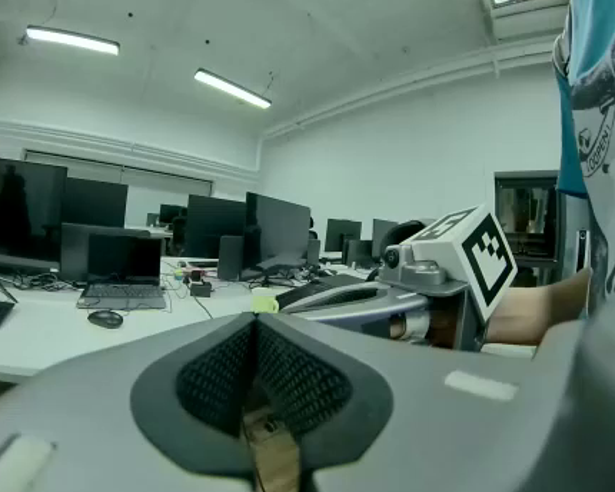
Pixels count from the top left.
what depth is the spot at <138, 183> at 9.4ft
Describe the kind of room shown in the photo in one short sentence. It is an office or lab with white walls and desks full of computer monitors.
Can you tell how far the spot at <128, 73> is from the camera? 6.3ft
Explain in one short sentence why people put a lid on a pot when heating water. A lid keeps heat and steam in, so the water boils faster.
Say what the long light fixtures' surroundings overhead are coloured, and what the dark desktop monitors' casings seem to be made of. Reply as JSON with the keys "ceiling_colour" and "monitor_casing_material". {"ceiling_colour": "white", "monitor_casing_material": "plastic"}
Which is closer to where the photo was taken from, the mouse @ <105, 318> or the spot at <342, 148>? the mouse @ <105, 318>
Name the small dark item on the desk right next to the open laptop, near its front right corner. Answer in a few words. A computer mouse
